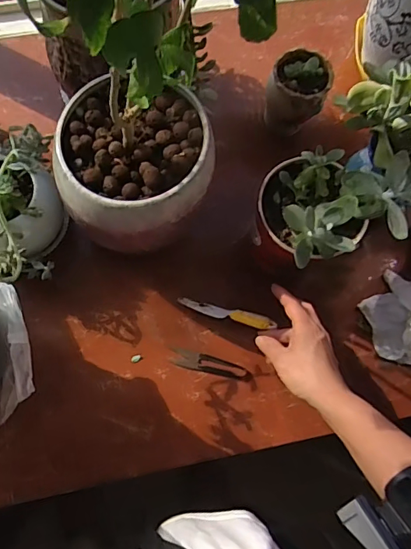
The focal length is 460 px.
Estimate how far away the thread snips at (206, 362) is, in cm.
59.5
